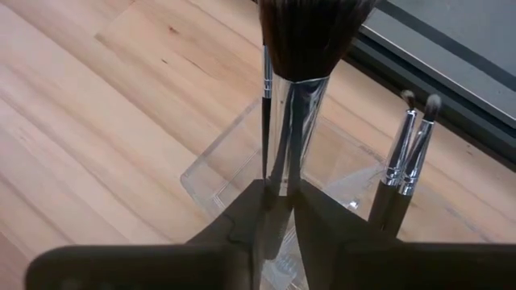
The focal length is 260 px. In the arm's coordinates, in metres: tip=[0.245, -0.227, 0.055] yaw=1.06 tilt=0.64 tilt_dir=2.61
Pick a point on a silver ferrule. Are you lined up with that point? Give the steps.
Silver ferrule: at (294, 121)
Spot straight below the gripper: (280, 190)
Gap right in the image ≈ 0.001 m
Gap up in the image ≈ 0.015 m
Image right, in the arm's axes = (cos(yaw), sin(yaw)) = (cos(1.06), sin(1.06)) = (0.489, 0.872)
Image up, in the arm's axes = (-sin(yaw), cos(yaw)) = (-0.872, 0.489)
Move = gap right × image right + gap up × image up = 0.001 × (0.489, 0.872) + 0.015 × (-0.872, 0.489) = (-0.013, 0.008) m
Goal = tip + move = (0.245, -0.227) + (-0.013, 0.008) = (0.232, -0.219) m
Distance to move = √((-0.013)² + 0.008²) = 0.015 m
Lined up (within 0.02 m)? 0.015 < 0.02, so yes
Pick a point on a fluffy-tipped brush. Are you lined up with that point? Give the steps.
Fluffy-tipped brush: at (310, 32)
Spot straight below the gripper: (280, 190)
Gap right in the image ≈ 0.002 m
Gap up in the image ≈ 0.029 m
Image right, in the arm's axes = (cos(yaw), sin(yaw)) = (cos(1.06), sin(1.06)) = (0.489, 0.872)
Image up, in the arm's axes = (-sin(yaw), cos(yaw)) = (-0.872, 0.489)
Move = gap right × image right + gap up × image up = 0.002 × (0.489, 0.872) + 0.029 × (-0.872, 0.489) = (-0.024, 0.016) m
Goal = tip + move = (0.245, -0.227) + (-0.024, 0.016) = (0.221, -0.211) m
Distance to move = √((-0.024)² + 0.016²) = 0.029 m
Lined up (within 0.02 m)? 0.029 ≥ 0.02, so no
